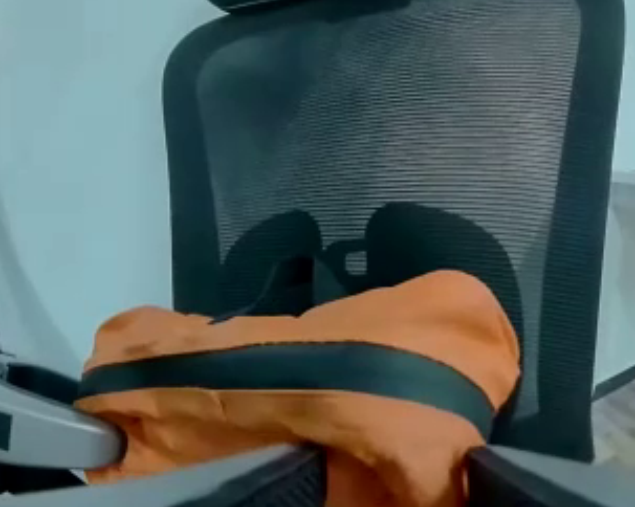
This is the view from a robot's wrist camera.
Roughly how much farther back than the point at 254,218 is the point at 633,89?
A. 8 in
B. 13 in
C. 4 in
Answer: A
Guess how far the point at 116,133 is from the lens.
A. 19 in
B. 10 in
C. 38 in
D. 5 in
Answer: A
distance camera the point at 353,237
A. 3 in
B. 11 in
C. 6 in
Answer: B
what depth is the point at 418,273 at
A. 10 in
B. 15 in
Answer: A
